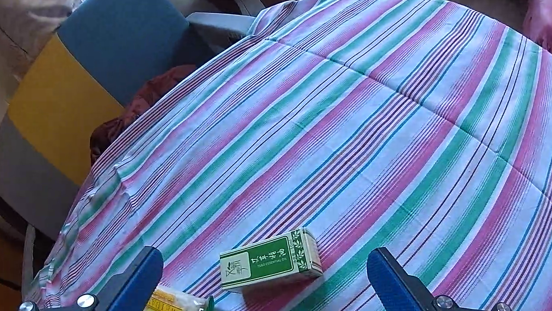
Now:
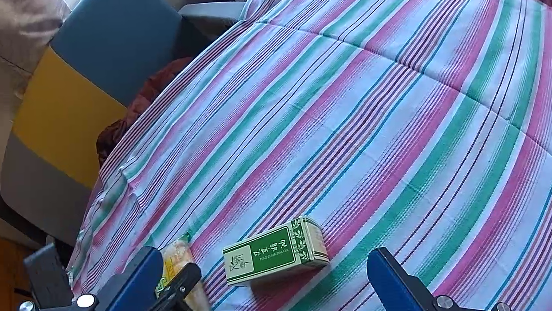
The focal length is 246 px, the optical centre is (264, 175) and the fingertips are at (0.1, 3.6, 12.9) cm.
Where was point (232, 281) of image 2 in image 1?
[227, 286]
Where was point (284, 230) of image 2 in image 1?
[284, 239]
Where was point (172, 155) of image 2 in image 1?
[170, 159]
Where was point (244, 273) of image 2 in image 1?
[240, 279]
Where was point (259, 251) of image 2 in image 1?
[257, 259]
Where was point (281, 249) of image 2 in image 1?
[280, 258]
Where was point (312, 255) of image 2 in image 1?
[310, 264]
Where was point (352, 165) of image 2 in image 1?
[350, 185]
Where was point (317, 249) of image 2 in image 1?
[314, 259]
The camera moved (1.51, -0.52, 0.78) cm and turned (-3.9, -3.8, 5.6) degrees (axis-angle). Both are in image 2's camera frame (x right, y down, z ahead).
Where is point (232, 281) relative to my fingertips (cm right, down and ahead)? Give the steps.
Match in image 1: (227, 286)
Lens distortion: small
Without the rotation = (227, 286) rotated by (3.9, 3.8, -5.6) degrees = (254, 268)
Parallax in x = 254 - 232 = 22 px
Pixels from centre = 254 - 264 = -10 px
Depth = (focal length * move right - pixels from centre * move ahead) / parallax = (246 * 1.51 - (-10) * 0.78) / 22 = (371.46 - (-7.8)) / 22 = 379.26 / 22 = 17.2 cm
Right of the camera: about -2.4 cm
Down from the camera: about 7.9 cm
Offset = (right, down, depth) - fingertips = (-2.4, 7.9, 17.2) - (0.1, 3.6, 12.9) = (-2.5, 4.3, 4.3) cm
Between the fingers? no
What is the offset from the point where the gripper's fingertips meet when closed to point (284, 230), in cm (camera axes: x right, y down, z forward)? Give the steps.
Match in image 1: (284, 239)
Lens distortion: small
Without the rotation = (284, 239) rotated by (3.9, 3.8, -5.6) degrees = (305, 219)
Parallax in x = 305 - 284 = 21 px
Pixels from centre = 305 - 264 = 41 px
Depth = (focal length * move right - pixels from centre * move ahead) / parallax = (246 * 1.51 - 41 * 0.78) / 21 = (371.46 - 31.98) / 21 = 339.48 / 21 = 16.2 cm
Right of the camera = (x - centre x) * depth / focal length = (284 - 264) * 16.2 / 246 = 1.3 cm
Down from the camera = (y - centre y) * depth / focal length = (230 - 175) * 16.2 / 246 = 3.6 cm
Offset = (right, down, depth) - fingertips = (1.3, 3.6, 16.2) - (0.1, 3.6, 12.9) = (1.2, 0.0, 3.3) cm
Between the fingers? no
